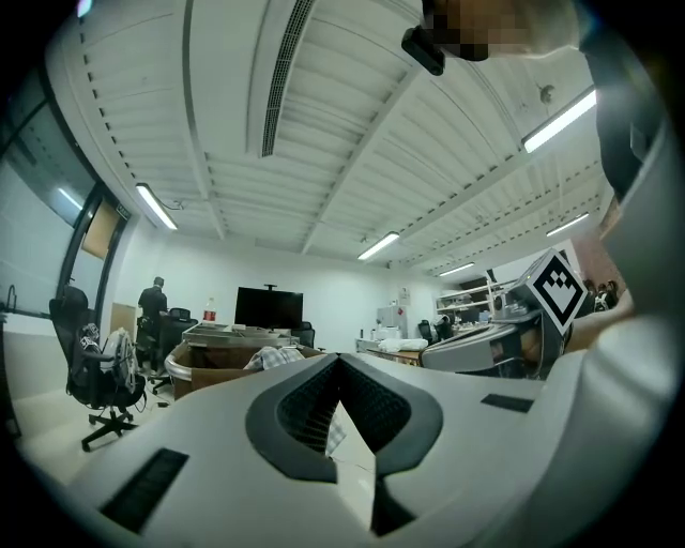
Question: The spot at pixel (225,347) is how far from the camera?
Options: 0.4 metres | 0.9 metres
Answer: 0.4 metres

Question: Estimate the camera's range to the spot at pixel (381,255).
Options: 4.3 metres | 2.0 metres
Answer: 4.3 metres

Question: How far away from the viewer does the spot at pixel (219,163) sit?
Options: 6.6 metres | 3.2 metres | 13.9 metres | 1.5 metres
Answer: 1.5 metres

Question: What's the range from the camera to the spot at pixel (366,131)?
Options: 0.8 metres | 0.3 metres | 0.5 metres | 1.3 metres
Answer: 1.3 metres

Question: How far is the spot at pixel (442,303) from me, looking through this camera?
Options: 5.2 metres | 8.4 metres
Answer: 5.2 metres

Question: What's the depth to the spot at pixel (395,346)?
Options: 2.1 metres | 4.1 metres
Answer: 2.1 metres

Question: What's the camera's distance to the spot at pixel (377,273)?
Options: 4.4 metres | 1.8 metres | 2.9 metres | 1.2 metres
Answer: 4.4 metres

